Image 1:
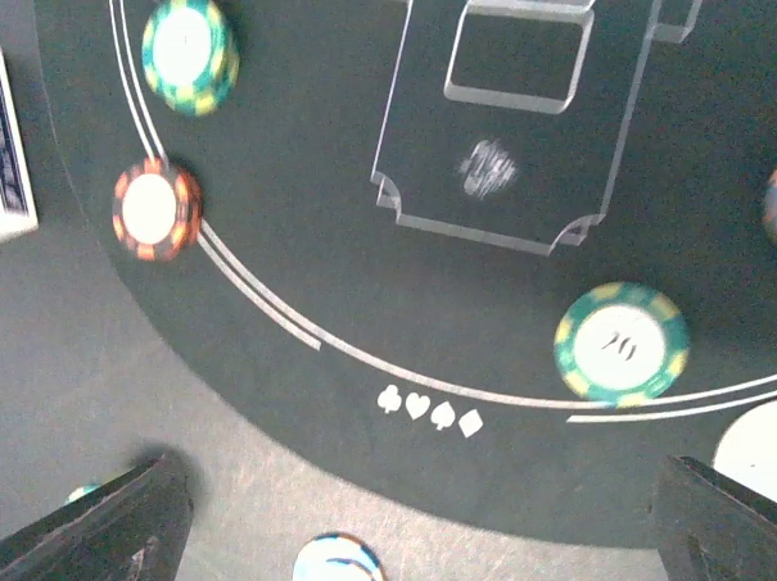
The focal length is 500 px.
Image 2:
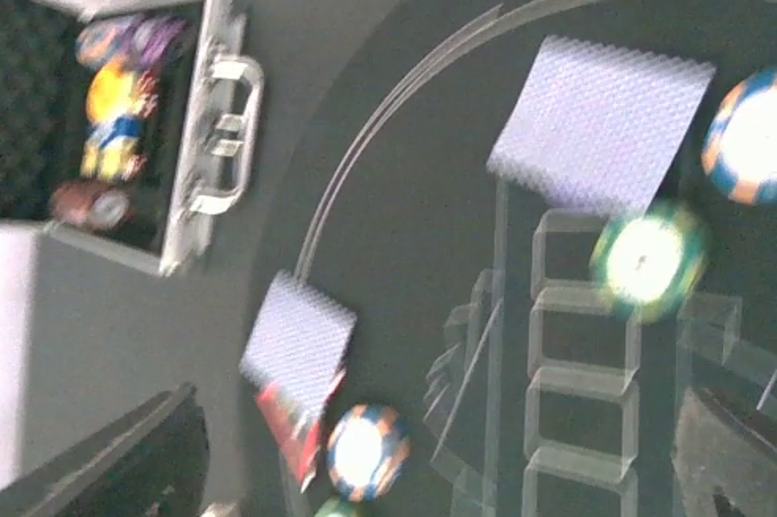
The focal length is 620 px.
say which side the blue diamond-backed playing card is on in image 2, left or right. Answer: Right.
